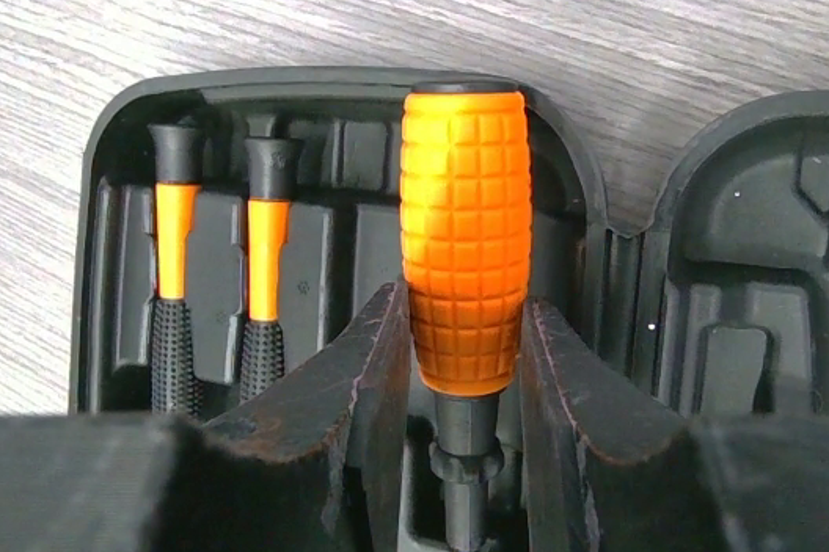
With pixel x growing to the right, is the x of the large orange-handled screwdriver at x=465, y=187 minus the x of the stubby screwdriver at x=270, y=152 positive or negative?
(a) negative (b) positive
b
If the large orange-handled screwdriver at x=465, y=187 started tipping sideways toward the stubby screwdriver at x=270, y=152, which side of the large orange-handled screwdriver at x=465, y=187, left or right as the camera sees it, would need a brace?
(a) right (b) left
b
